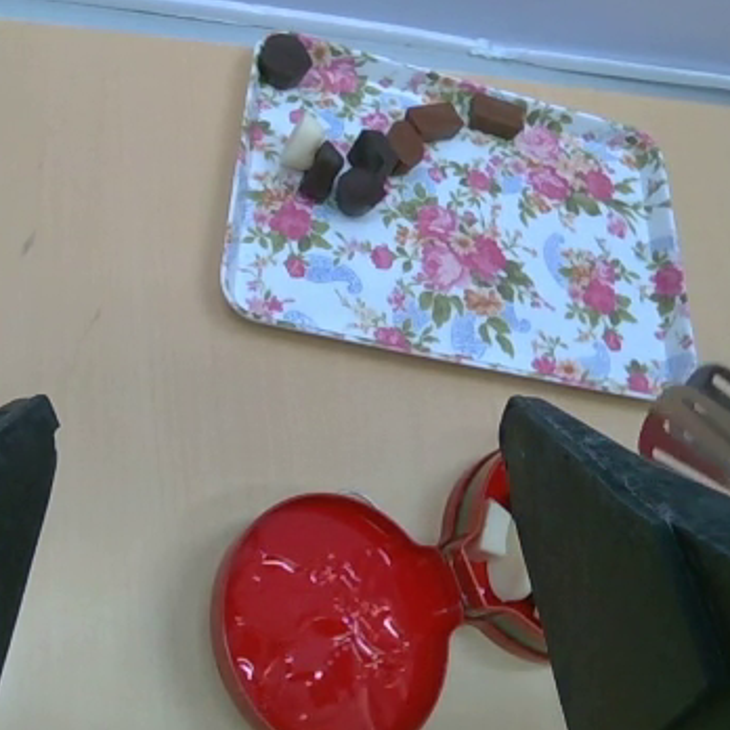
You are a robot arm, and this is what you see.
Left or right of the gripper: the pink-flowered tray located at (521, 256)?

right

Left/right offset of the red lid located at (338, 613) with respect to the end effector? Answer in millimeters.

right: 19

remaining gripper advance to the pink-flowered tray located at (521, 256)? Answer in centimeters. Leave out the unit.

27.1

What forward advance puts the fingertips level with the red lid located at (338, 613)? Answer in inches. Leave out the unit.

1.8

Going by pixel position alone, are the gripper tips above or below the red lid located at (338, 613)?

above

